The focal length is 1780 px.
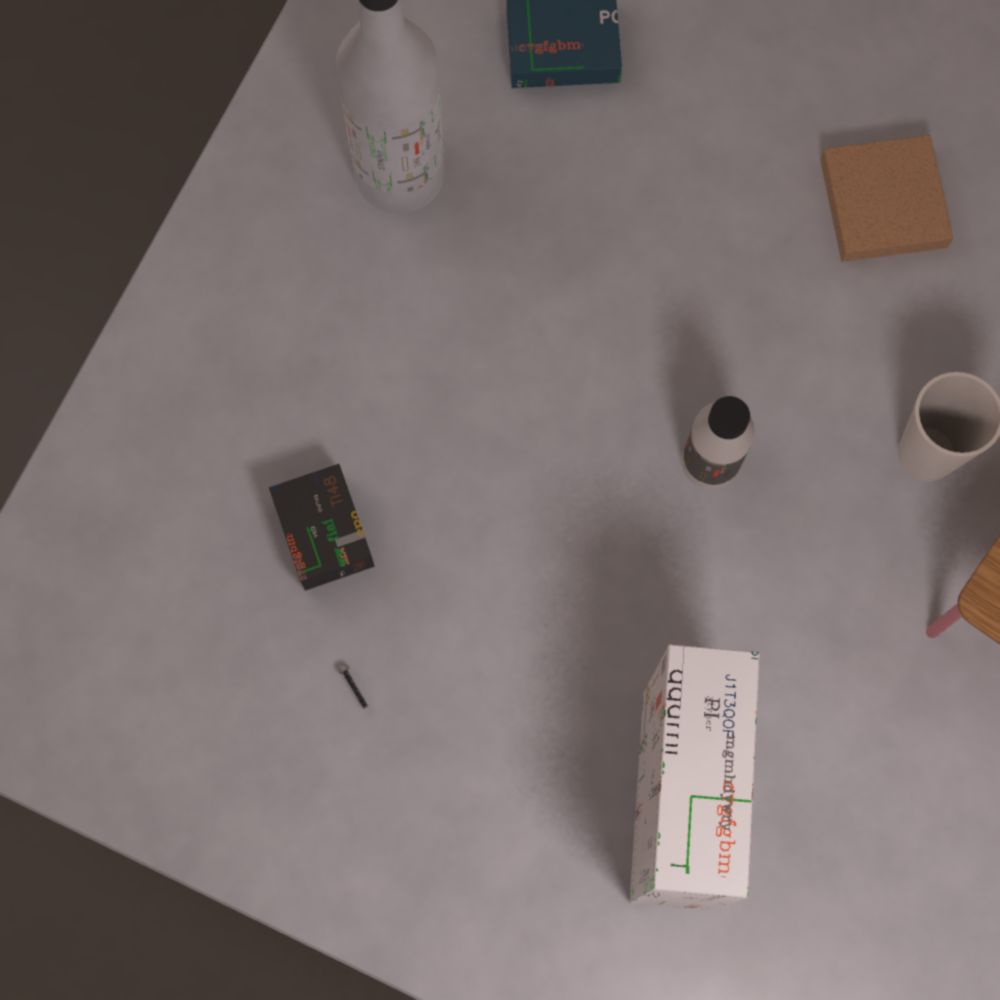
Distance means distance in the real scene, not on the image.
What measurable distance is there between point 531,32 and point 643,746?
0.611m

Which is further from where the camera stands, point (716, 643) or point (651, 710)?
point (716, 643)

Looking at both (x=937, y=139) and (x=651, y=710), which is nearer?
(x=651, y=710)

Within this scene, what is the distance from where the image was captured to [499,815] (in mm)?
1367

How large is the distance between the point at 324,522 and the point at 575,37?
18.56 inches

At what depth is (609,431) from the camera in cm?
144.7

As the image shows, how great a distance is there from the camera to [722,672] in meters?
1.181

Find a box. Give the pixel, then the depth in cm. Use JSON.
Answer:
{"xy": [563, 42], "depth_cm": 150.8}

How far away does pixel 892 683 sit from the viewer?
1.394 m

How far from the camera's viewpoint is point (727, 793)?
116.1cm

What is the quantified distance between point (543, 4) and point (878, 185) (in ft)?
1.058

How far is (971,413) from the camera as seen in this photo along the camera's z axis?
1.388m

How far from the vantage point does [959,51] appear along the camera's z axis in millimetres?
1537

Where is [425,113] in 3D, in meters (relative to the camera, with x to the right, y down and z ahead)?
(-0.056, -0.292, 1.349)

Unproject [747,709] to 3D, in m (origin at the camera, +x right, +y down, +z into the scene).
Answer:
(0.163, 0.138, 1.175)

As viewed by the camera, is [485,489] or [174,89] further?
[174,89]

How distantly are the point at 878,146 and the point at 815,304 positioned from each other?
0.477 feet

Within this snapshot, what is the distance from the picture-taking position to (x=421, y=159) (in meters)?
1.413
